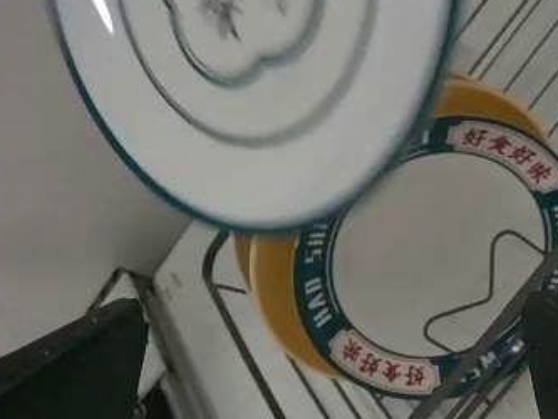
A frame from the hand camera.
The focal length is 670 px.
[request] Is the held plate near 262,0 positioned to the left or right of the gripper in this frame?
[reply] Left.
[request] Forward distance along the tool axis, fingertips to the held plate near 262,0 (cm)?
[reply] 9.7 centimeters.
